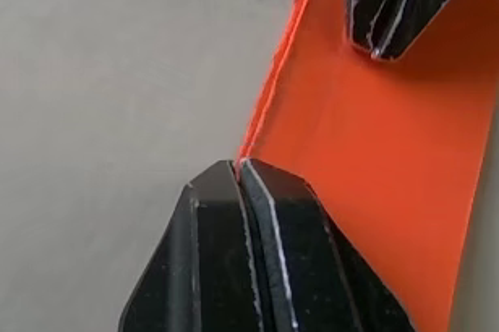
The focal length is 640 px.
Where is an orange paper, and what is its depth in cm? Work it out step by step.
Location: (384, 136)
Edge pixels: (248, 128), (476, 177)
Size in pixels = √((476 - 248)² + (177 - 128)²) = 233 px
Real size ≈ 3.8 cm
Depth = focal length × real size / size in pixels = 640 × 3.8 / 233 = 10.4 cm
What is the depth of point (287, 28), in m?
0.115
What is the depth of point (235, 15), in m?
0.116
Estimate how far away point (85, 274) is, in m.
0.095
